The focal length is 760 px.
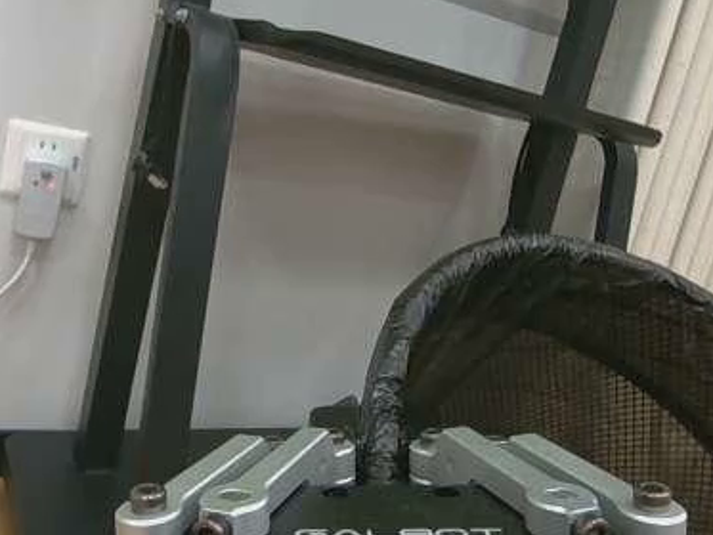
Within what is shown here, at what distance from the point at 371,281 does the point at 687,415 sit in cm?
78.2

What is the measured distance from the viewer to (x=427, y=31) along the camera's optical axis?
98.8cm

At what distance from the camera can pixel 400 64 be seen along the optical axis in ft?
2.107

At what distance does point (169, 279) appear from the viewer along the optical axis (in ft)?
2.046

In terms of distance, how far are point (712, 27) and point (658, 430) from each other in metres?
0.887

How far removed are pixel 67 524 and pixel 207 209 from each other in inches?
13.59

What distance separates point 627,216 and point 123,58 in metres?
0.613

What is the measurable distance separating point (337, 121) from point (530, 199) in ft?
0.906

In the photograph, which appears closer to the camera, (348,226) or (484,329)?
(484,329)

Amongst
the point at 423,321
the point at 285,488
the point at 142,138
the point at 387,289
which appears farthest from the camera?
the point at 387,289

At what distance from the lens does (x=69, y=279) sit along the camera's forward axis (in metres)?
0.876

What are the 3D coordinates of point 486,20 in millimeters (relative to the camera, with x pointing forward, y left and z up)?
(1024, -177, 339)

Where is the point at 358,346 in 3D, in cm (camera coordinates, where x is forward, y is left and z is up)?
(109.3, -0.2, -11.4)

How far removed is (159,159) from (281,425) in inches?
18.71

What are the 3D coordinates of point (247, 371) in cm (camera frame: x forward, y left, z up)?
(102.2, 14.8, -14.1)

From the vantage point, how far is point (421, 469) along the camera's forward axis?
187mm

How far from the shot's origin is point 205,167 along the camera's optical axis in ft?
2.048

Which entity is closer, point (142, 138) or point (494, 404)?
point (494, 404)

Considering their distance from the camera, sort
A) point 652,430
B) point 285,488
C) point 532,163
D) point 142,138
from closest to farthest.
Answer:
point 285,488 → point 652,430 → point 142,138 → point 532,163

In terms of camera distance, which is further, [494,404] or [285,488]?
[494,404]

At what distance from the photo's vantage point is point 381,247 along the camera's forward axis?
3.477 ft

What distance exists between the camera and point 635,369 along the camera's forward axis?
0.973 feet

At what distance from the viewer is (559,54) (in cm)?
98.1
